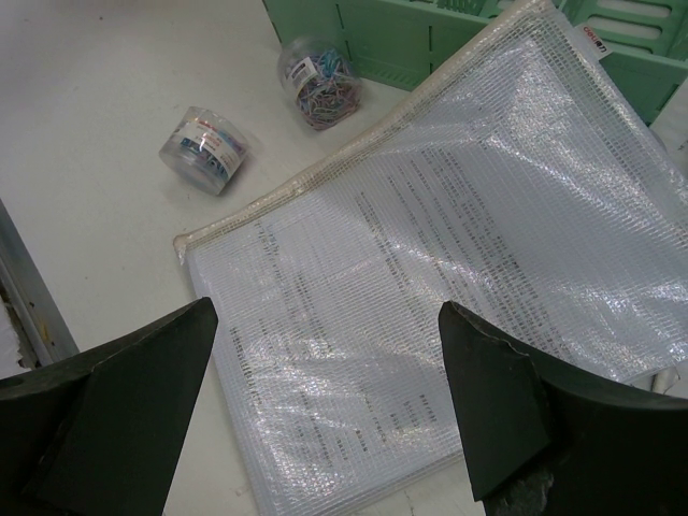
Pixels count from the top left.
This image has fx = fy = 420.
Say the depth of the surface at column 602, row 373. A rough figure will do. 25 cm.
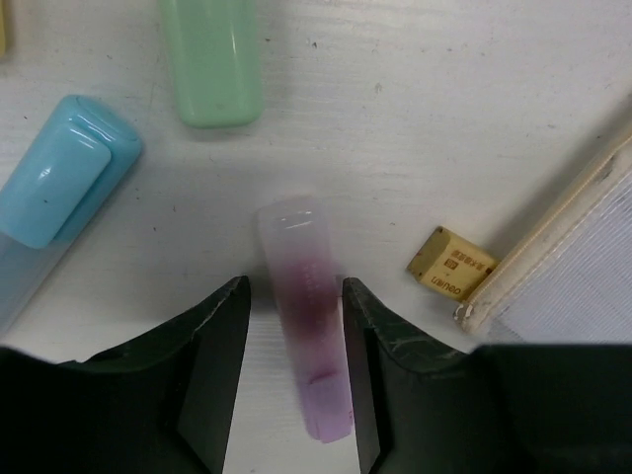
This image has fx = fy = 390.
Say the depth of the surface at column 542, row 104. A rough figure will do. 13 cm.
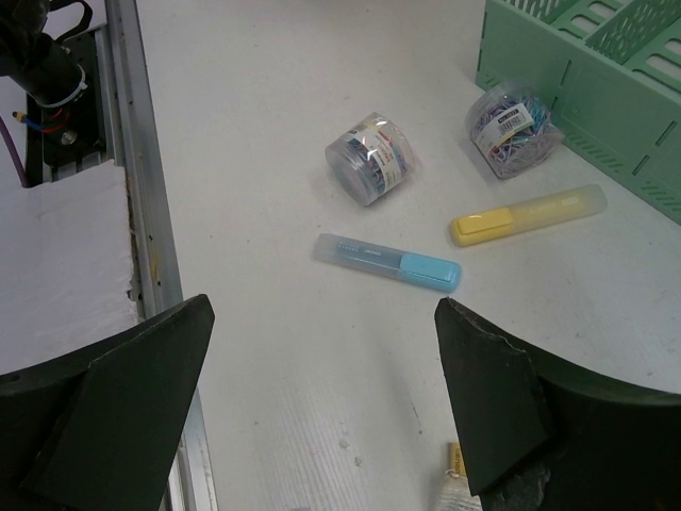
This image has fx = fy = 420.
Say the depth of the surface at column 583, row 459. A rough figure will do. 6 cm.
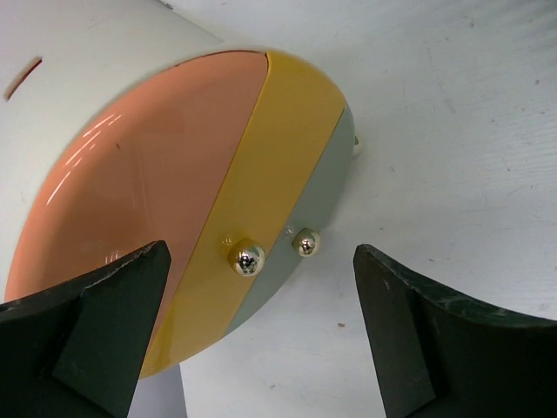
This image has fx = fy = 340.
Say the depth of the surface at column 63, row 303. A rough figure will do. 8 cm.
